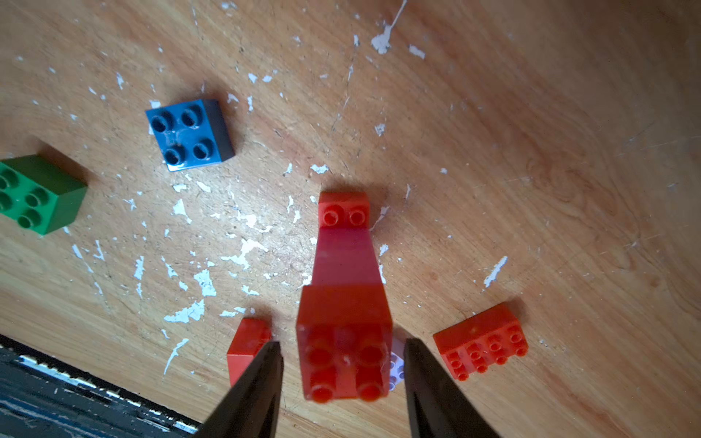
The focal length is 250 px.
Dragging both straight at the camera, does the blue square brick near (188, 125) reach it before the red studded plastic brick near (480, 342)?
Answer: yes
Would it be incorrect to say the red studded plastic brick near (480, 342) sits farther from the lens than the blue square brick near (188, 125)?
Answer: no
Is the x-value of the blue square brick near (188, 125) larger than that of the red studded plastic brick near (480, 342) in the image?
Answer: no
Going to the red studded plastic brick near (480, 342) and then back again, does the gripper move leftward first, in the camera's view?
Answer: no
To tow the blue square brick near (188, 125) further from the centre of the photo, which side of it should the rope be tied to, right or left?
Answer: left
